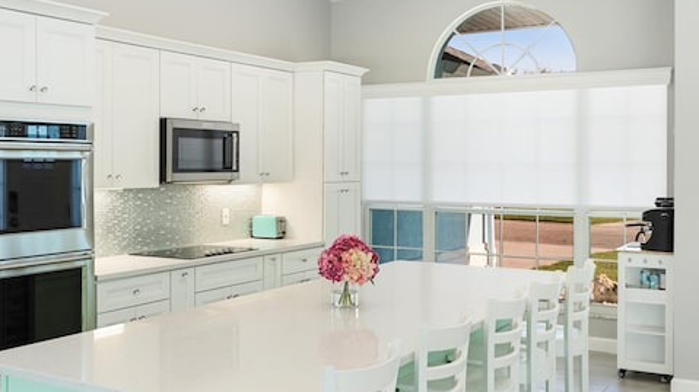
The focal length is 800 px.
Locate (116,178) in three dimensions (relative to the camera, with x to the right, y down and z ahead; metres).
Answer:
(-1.51, -0.11, 5.14)

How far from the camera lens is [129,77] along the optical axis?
5.21 metres

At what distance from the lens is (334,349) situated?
2.90 metres

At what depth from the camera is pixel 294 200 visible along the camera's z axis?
696cm

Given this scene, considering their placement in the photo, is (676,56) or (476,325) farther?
(676,56)

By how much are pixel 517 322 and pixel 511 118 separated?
395 centimetres

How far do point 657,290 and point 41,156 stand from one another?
4390 millimetres

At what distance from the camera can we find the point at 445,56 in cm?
760

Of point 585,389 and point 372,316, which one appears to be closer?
point 372,316

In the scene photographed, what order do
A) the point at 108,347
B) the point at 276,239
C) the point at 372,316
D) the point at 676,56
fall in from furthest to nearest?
the point at 276,239
the point at 676,56
the point at 372,316
the point at 108,347

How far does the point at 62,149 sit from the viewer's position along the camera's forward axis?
4320 millimetres

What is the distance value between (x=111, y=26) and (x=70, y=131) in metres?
1.47

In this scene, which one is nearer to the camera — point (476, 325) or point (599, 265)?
point (476, 325)

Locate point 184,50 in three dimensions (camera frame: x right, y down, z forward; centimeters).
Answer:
(-118, -104, 568)

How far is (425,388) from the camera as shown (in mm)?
2745

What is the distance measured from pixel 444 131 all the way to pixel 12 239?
14.3 ft

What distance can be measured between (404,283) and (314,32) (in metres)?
3.98

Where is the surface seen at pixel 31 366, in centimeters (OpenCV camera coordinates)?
(-103, 56, 257)

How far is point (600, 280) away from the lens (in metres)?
6.99

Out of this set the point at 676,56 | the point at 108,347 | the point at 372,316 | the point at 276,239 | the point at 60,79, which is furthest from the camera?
the point at 276,239

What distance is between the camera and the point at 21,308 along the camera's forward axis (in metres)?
4.14

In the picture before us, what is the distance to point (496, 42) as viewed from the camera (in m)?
7.33

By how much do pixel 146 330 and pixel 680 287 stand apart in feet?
13.2
